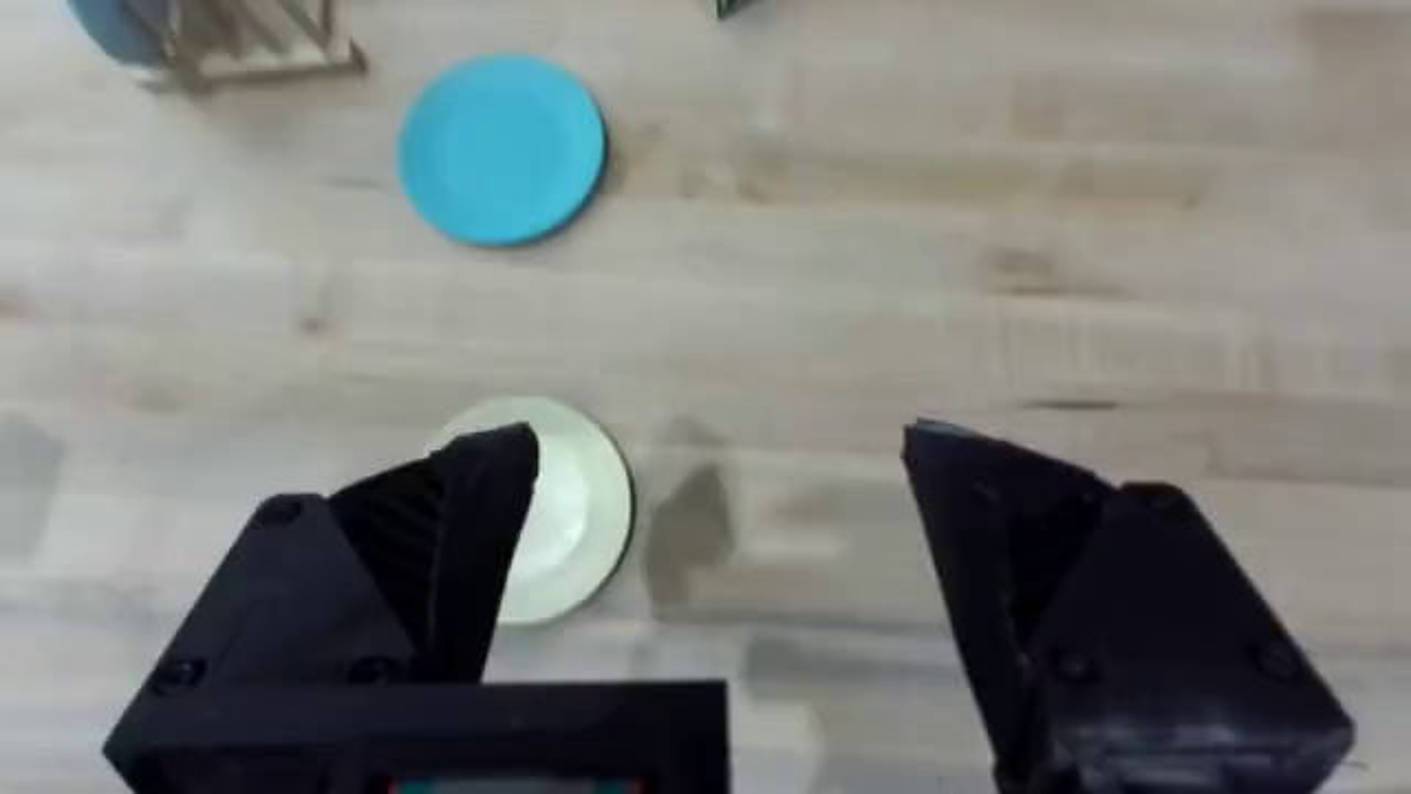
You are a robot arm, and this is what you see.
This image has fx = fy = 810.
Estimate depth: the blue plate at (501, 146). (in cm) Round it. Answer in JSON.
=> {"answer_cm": 45}
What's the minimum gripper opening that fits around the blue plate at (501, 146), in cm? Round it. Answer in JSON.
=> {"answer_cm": 11}
